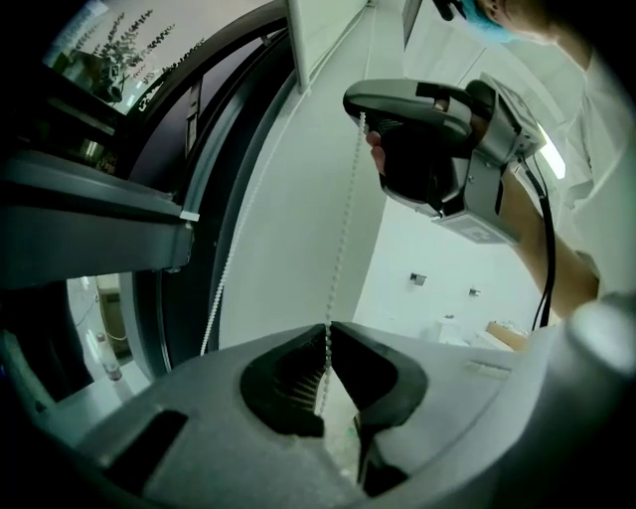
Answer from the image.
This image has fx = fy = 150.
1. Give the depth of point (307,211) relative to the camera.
About 9.1 inches.
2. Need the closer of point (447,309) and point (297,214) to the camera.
Point (297,214).
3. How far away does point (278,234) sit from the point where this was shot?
About 9.3 inches.
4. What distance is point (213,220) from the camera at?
About 7.8 inches.
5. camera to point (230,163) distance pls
About 7.6 inches.
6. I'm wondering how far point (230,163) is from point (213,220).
About 3.7 inches.
